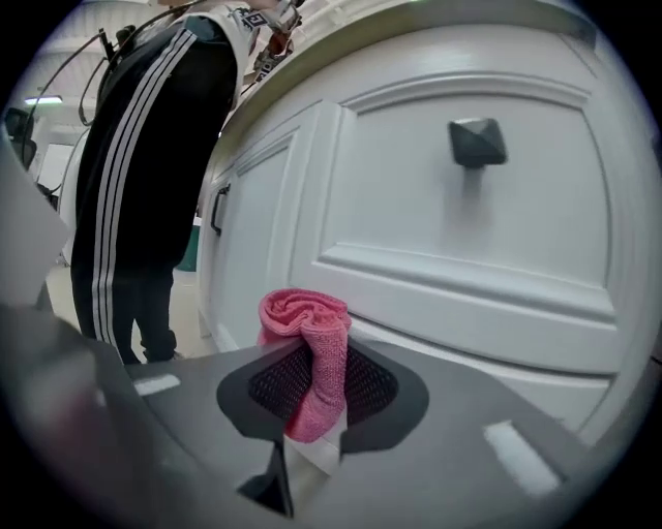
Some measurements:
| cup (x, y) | can't see any cup |
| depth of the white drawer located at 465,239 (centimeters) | 7.2 |
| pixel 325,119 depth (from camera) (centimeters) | 13.5 |
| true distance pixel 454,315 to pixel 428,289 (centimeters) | 2.1 |
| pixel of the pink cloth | 328,364 |
